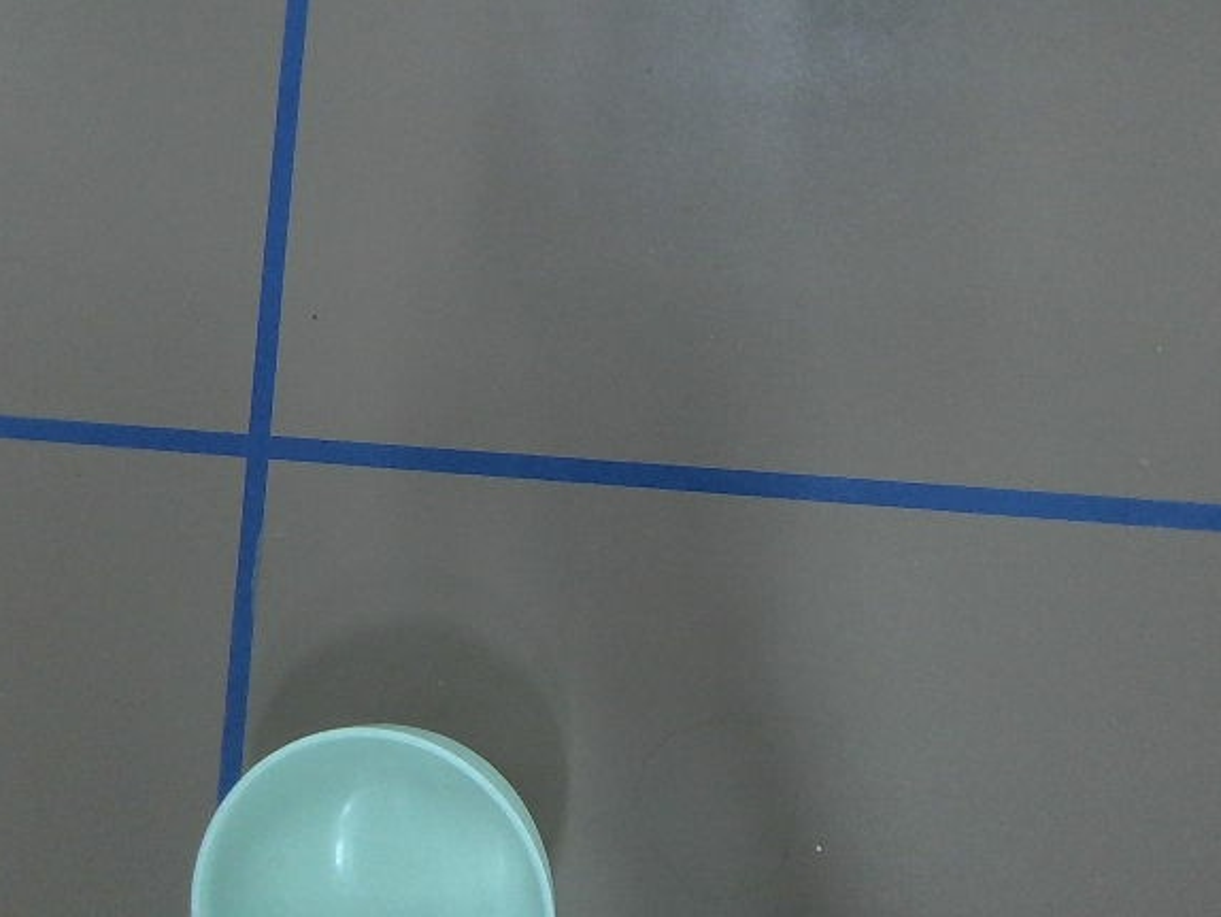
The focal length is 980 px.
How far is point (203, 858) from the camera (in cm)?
35.6
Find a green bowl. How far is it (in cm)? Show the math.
Pixel: (371, 820)
Edges: (213, 821), (532, 821)
Size in pixels = 532 - 213 = 319 px
Actual size ~ 11.8 cm
Distance from the camera = focal length * actual size / size in pixels = 980 * 11.8 / 319 = 36.3 cm
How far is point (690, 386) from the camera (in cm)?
39.1
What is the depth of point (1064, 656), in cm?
36.7
